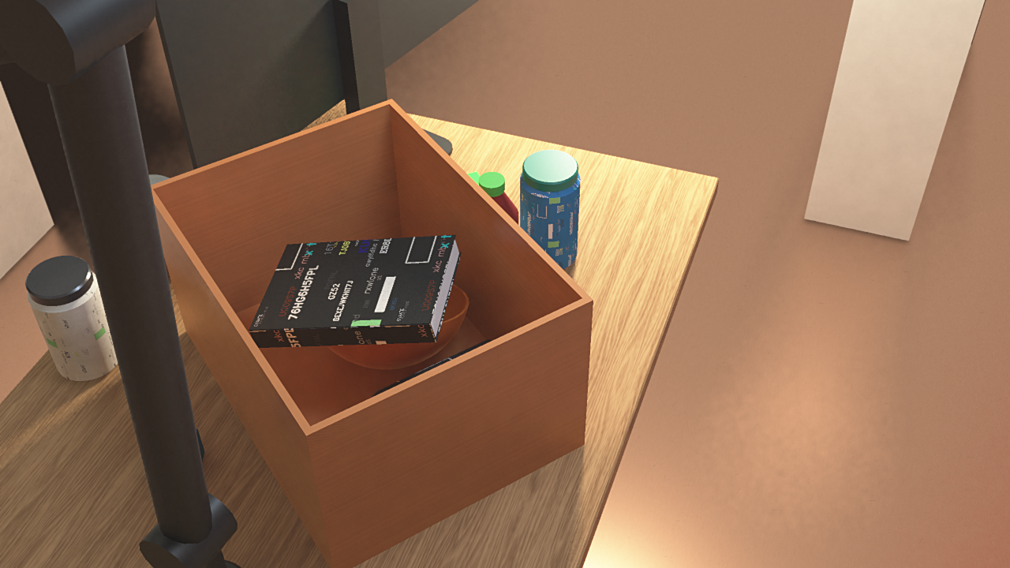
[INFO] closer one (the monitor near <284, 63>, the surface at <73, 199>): The monitor near <284, 63>.
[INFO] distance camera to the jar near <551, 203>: 1.34 meters.
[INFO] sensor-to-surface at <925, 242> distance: 2.68 meters.
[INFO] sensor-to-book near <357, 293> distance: 1.18 meters.
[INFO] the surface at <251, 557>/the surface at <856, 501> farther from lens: The surface at <856, 501>.
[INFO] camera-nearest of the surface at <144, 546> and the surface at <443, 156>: The surface at <144, 546>.
